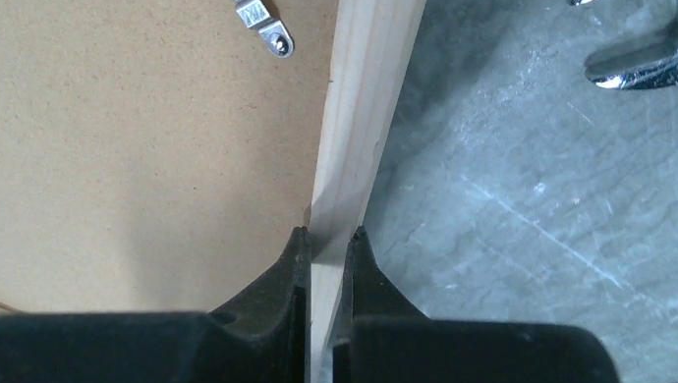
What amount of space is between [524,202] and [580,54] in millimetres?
62

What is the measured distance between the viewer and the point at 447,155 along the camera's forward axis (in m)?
0.161

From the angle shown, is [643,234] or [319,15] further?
[643,234]

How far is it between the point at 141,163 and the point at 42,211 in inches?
4.46

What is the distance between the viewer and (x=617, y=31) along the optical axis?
0.383 feet

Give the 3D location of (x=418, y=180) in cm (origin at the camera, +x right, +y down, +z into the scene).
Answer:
(3.2, -0.5, 17.3)

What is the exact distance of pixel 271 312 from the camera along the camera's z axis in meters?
0.076

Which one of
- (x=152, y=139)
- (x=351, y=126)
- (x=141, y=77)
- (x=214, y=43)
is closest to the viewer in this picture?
(x=351, y=126)

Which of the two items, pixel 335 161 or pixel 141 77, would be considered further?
pixel 141 77

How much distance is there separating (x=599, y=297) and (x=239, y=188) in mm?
172

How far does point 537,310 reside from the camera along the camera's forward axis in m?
0.205

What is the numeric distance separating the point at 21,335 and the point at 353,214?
11.3cm

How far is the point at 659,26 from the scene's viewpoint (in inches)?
4.44

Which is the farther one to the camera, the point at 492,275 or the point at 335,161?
the point at 492,275

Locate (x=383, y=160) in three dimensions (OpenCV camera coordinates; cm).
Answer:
(1.8, -1.3, 17.1)

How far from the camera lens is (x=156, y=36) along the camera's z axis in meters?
0.161

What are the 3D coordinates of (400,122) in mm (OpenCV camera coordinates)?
(23, -26, 157)

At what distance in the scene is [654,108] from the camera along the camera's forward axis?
12.8 cm

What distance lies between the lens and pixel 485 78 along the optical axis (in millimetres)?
137

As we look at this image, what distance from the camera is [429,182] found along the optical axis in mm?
172

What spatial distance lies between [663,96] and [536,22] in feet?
0.151

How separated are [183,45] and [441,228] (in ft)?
0.422

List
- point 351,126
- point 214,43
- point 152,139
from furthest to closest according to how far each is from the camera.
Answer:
1. point 152,139
2. point 214,43
3. point 351,126
